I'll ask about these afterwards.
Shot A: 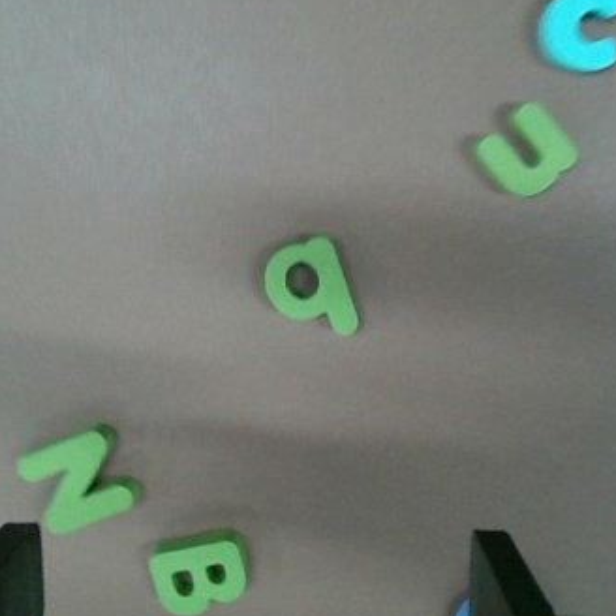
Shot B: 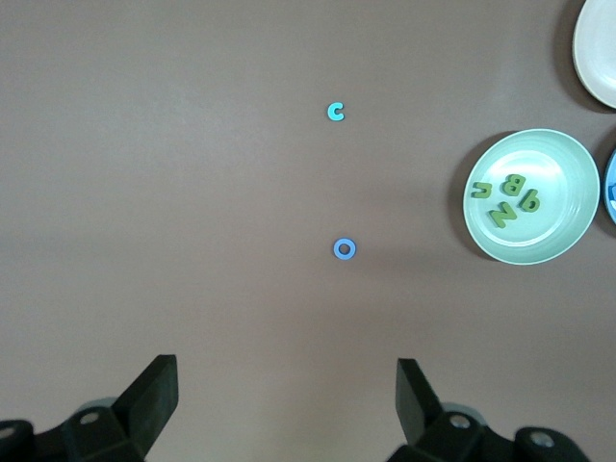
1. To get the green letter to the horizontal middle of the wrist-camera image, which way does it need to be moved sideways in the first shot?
Right
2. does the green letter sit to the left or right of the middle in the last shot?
Right
